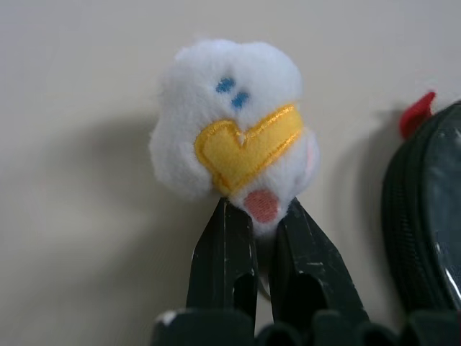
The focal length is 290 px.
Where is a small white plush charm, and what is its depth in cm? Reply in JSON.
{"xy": [235, 127], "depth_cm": 7.4}
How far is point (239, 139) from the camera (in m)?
0.073
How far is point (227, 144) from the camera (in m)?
0.073
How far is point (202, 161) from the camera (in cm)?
7.6
